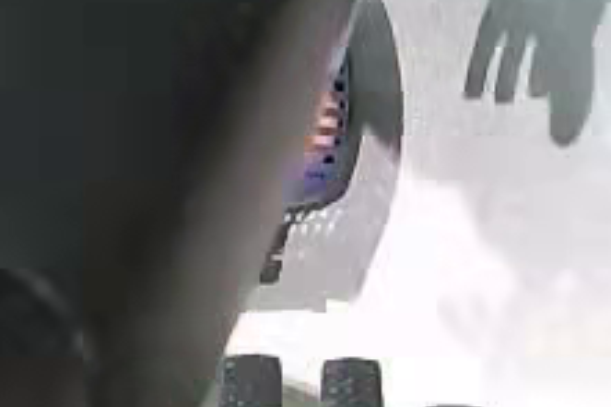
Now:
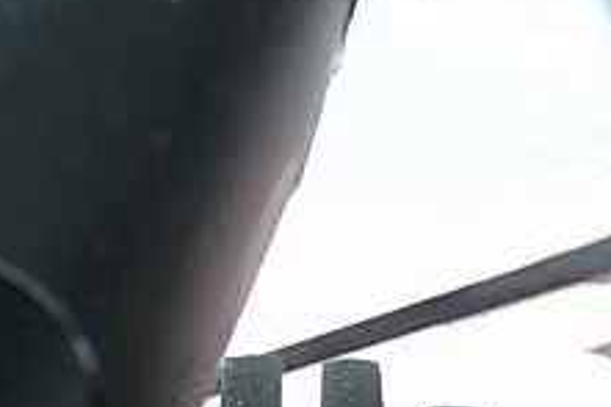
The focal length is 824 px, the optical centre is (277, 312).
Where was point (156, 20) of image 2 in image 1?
on the gripper
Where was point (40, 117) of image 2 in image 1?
on the gripper
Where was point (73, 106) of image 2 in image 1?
on the gripper
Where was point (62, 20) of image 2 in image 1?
on the gripper
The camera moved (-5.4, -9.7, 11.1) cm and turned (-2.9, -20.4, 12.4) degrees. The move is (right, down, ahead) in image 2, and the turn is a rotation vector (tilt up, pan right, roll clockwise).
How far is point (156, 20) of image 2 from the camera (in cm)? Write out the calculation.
Same point in image 1: it moves with the camera, so can't triangulate
Depth ~ 6.5 cm
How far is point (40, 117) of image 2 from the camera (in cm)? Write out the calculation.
Same point in image 1: it moves with the camera, so can't triangulate
Depth ~ 5.9 cm
